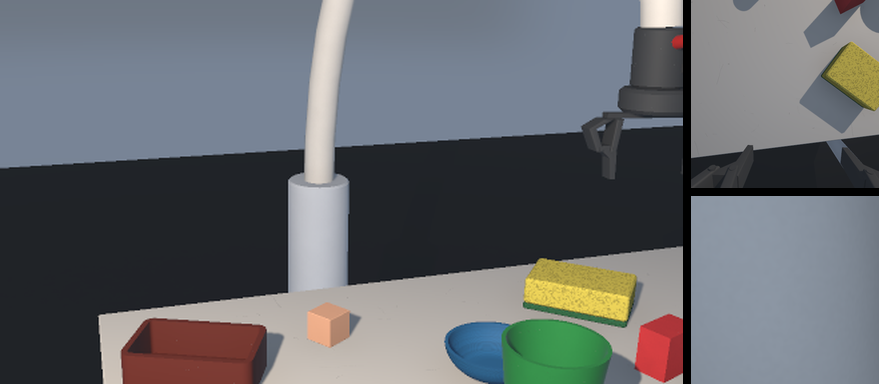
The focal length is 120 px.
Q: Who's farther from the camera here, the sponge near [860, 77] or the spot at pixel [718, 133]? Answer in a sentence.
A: The more distant is the spot at pixel [718, 133].
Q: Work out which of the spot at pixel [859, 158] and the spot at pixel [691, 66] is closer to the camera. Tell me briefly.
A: Going with the spot at pixel [691, 66].
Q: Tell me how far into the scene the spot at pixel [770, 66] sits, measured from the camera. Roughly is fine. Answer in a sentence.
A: The camera is 0.22 m from the spot at pixel [770, 66].
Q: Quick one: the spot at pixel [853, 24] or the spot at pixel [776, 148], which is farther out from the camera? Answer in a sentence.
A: The spot at pixel [776, 148] is more distant.
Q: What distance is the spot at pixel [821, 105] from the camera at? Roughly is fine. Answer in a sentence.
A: The camera is 0.23 m from the spot at pixel [821, 105].
